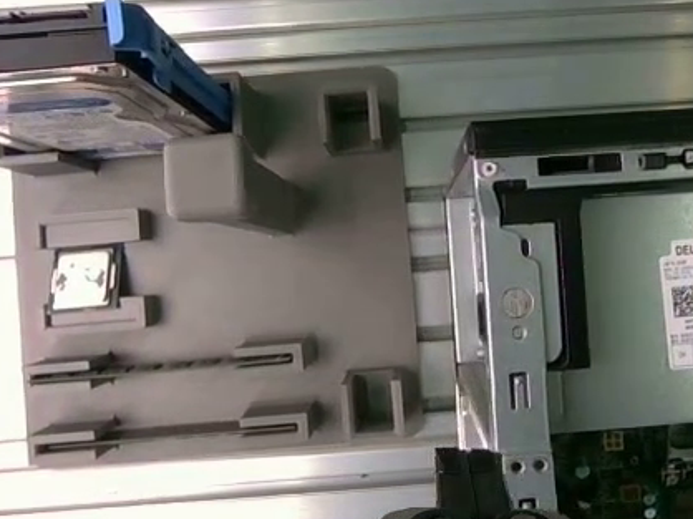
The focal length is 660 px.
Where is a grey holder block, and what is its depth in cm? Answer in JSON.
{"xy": [73, 231], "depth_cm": 35.4}
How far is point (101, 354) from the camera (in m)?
0.36
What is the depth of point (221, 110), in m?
0.32
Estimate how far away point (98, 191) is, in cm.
36.3
